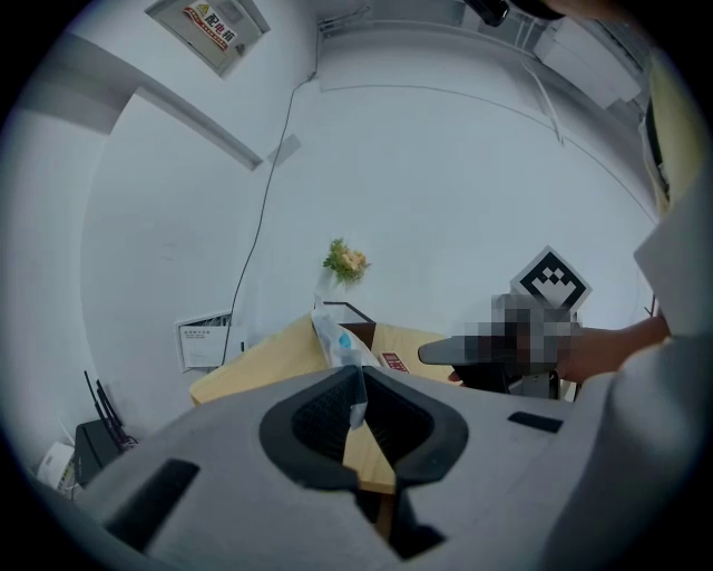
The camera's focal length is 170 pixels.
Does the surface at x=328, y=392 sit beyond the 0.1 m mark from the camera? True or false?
False.
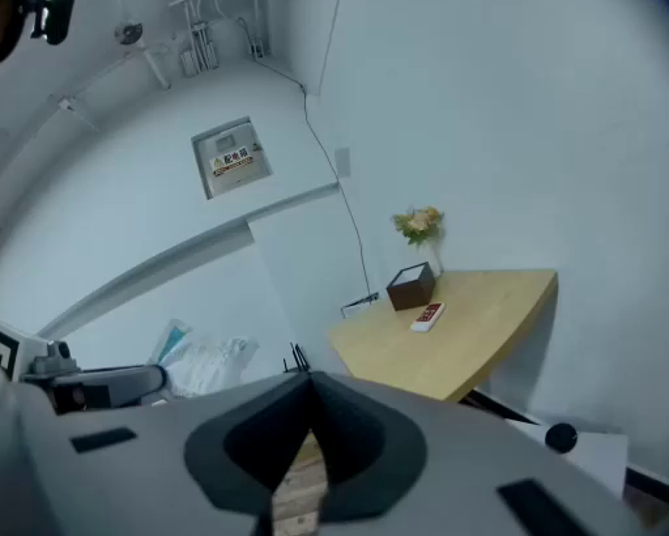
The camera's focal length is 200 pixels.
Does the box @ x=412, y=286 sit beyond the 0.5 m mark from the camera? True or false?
True.
